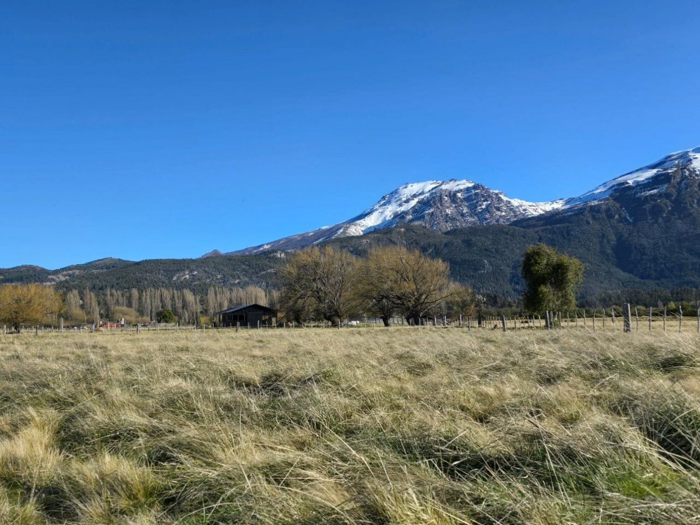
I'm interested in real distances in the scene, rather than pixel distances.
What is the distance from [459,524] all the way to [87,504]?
2511 millimetres

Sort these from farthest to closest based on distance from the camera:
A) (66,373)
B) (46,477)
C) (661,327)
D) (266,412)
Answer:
(661,327), (66,373), (266,412), (46,477)

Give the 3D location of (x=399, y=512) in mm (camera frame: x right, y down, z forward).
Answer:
(260, 1305, 2643)

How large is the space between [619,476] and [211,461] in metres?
2.88

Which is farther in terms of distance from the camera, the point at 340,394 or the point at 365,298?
the point at 365,298

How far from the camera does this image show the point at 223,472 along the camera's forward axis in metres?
3.71

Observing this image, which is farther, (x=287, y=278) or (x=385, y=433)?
(x=287, y=278)

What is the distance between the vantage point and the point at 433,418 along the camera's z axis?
180 inches

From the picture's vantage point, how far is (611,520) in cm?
235

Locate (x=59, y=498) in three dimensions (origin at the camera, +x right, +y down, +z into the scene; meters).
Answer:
(-2.13, 1.73, 3.70)

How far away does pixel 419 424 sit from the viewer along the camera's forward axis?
4.52 m

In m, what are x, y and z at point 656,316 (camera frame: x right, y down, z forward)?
(25.51, 4.48, 42.03)

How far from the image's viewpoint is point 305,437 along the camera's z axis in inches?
180

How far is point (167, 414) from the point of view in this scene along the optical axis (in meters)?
5.74

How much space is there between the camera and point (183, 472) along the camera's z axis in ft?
12.9

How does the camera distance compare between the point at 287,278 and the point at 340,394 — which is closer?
the point at 340,394

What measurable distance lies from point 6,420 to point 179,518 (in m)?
4.11

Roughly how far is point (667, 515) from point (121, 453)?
4.23 meters

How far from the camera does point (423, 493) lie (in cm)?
296

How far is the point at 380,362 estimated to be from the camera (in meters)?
8.84

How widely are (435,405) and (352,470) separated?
6.07 ft

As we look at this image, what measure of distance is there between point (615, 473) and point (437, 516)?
1.14 metres

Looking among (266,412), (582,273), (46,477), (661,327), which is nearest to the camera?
(46,477)
